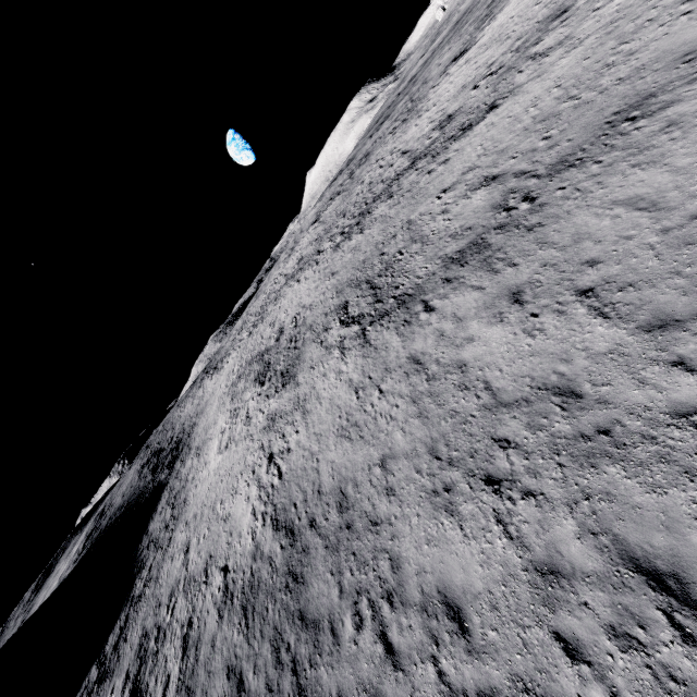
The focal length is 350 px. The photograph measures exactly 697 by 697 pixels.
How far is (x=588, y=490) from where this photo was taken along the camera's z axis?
7.22m

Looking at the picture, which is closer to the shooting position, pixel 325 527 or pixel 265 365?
pixel 325 527

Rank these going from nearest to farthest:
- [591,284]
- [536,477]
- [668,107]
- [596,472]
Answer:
[596,472], [536,477], [591,284], [668,107]

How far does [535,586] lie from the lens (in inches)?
277

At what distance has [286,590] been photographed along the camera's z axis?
1261 cm

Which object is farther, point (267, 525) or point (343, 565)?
point (267, 525)

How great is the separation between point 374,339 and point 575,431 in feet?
35.4

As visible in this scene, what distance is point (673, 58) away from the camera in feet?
38.0

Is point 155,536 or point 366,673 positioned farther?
point 155,536

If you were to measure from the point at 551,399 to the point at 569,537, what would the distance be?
10.5 feet

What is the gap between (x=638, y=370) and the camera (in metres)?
7.69

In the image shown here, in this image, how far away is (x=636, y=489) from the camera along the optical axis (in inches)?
262

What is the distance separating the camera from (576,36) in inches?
680

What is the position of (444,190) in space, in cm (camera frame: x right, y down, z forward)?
(572, -940, 2067)

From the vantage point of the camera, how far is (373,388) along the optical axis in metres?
15.4

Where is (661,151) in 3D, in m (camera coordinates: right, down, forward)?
(9.13, -5.73, 10.16)

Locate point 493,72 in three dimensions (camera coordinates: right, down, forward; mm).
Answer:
(10084, -19149, 24172)

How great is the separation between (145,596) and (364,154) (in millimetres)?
64773

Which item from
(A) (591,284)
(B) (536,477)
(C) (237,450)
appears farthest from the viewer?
(C) (237,450)

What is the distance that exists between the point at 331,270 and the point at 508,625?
28236mm

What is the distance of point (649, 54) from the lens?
12570 mm

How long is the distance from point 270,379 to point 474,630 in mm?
23524

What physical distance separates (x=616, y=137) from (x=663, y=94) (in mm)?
1566
